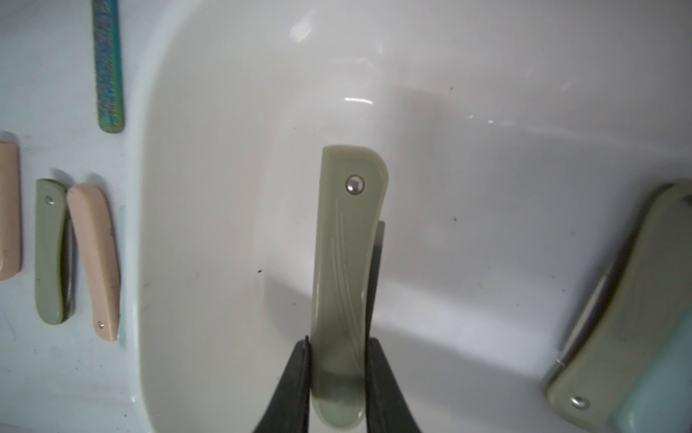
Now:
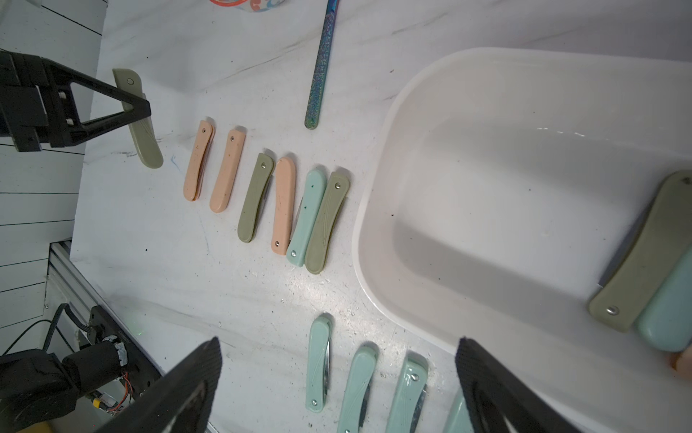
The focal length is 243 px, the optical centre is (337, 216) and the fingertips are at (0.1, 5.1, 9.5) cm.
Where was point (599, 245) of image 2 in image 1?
[556, 299]
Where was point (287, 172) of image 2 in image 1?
[85, 211]
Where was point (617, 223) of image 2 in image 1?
[580, 265]
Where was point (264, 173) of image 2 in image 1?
[54, 212]
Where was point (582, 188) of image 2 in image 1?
[531, 212]
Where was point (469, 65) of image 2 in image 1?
out of view
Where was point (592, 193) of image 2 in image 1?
[545, 218]
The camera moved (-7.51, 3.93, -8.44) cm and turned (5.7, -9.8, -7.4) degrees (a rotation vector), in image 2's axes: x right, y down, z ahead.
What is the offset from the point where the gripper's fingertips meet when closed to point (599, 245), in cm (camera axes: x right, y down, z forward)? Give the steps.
Match in image 1: (556, 299)
Lens distortion: small
With the camera's turn undone = (556, 299) rotated by (-5.7, 9.8, 7.4) degrees = (643, 386)
Parallax in y = 386 - 245 = 141 px
Pixels from centre = 386 - 216 = 170 px
Depth = (focal length * move down - pixels from centre * move ahead) / parallax = (243 * 3.93 - 170 * (-8.44)) / 141 = (954.99 - (-1434.8)) / 141 = 2389.79 / 141 = 16.9 cm
Right of the camera = (x - centre x) * depth / focal length = (599 - 337) * 16.9 / 243 = 18.2 cm
Down from the camera = (y - centre y) * depth / focal length = (245 - 216) * 16.9 / 243 = 2.0 cm
Offset = (right, down, depth) - fingertips = (18.2, 2.0, 16.9) - (0.1, 5.1, 9.5) = (18.1, -3.1, 7.4) cm
Between the fingers? no
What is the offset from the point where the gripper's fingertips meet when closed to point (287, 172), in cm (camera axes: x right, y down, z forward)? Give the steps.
Match in image 1: (85, 211)
Lens distortion: small
With the camera's turn undone = (85, 211) rotated by (-5.7, 9.8, 7.4) degrees = (160, 209)
Parallax in x = 160 - 287 = -127 px
Pixels from centre = 160 - 337 = -177 px
Depth = (focal length * move right - pixels from centre * move ahead) / parallax = (243 * (-7.51) - (-177) * (-8.44)) / (-127) = (-1824.93 - 1493.88) / (-127) = -3318.81 / (-127) = 26.1 cm
Right of the camera ≈ -5.4 cm
Down from the camera ≈ -4.4 cm
Offset = (right, down, depth) - fingertips = (-5.4, -4.4, 26.1) - (0.1, 5.1, 9.5) = (-5.5, -9.5, 16.6) cm
Between the fingers? no
